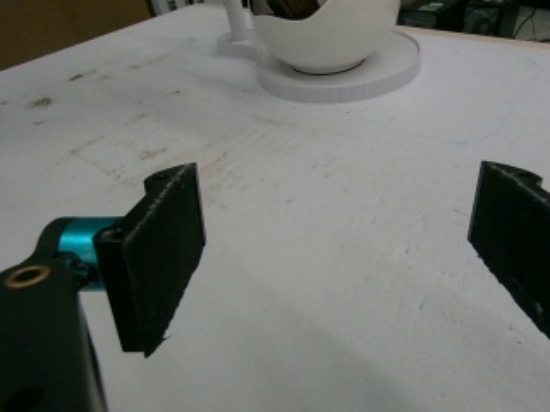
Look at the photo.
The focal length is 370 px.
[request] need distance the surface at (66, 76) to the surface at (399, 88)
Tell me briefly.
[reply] Somewhere around 40.6cm.
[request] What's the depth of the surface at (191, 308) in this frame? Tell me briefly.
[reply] Around 18.7cm.
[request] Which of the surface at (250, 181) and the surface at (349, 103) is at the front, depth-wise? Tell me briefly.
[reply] The surface at (250, 181) is closer.
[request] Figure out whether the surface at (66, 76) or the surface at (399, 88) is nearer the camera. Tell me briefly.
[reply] Pretty sure it's the surface at (399, 88).
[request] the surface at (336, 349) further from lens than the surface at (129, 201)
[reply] no
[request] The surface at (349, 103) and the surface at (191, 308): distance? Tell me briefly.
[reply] Around 21.8cm, point to point.
